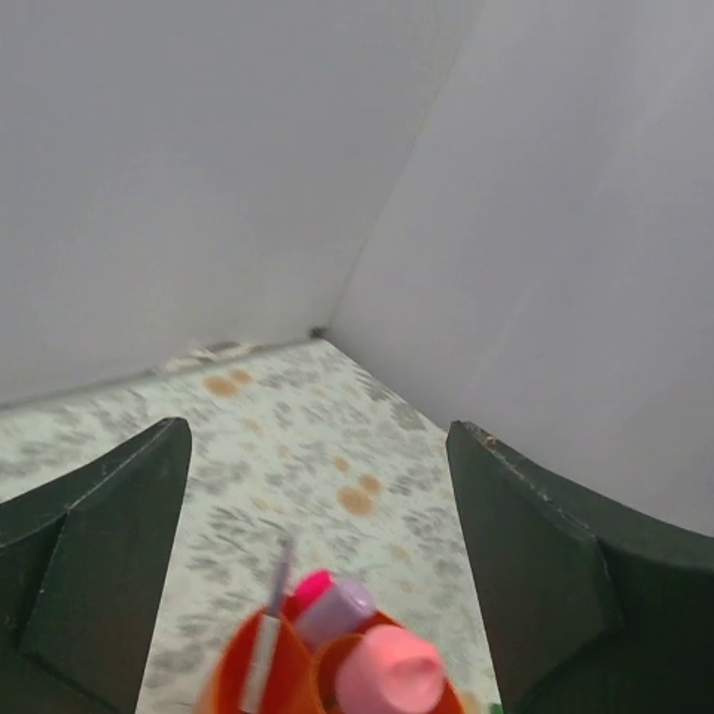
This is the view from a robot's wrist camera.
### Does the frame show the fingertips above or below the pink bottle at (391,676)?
The fingertips appear above the pink bottle at (391,676) in the frame.

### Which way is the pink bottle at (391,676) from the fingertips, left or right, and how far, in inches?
Looks like 1.3 inches right.

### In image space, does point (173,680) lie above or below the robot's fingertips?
In the image, point (173,680) is below the robot's fingertips.

